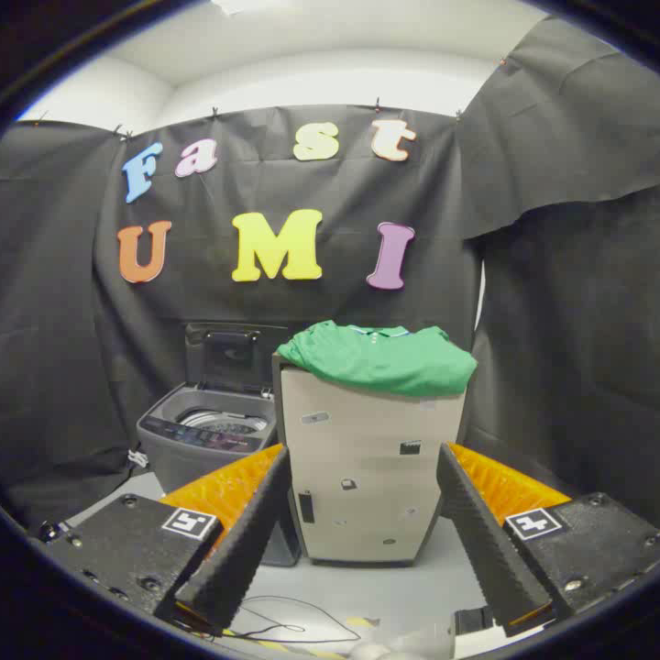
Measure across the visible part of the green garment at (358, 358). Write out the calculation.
True size ~ 35.8 cm
Edge pixels: (278, 354), (475, 365)
Apparent size = sqrt((475 - 278)**2 + (365 - 354)**2) = 197 px
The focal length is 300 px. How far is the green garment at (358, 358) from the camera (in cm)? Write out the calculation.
Depth = focal length * true size / apparent size = 300 * 35.8 / 197 = 54.5 cm
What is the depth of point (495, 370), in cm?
98.5
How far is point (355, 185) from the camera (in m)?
1.00
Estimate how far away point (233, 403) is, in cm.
77.5
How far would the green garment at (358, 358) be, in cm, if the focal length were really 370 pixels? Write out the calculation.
Depth = focal length * true size / apparent size = 370 * 35.8 / 197 = 67.2 cm
